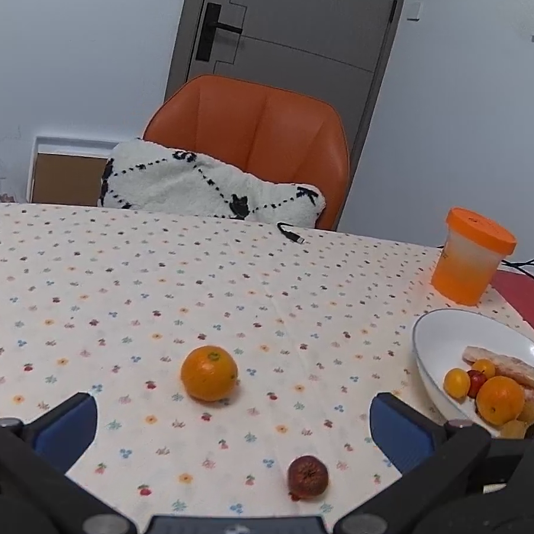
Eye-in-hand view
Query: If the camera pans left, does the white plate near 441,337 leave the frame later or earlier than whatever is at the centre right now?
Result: earlier
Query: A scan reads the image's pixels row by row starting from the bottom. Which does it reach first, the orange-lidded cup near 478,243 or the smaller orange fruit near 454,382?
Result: the smaller orange fruit
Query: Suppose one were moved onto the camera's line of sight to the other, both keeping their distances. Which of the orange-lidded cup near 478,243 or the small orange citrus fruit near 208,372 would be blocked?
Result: the orange-lidded cup
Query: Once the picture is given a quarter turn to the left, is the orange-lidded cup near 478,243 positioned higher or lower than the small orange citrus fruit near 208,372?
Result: higher
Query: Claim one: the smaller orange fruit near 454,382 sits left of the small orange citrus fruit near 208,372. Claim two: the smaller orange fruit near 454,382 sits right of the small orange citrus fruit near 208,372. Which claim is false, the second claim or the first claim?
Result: the first claim
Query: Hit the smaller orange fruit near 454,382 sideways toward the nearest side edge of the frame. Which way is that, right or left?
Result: right
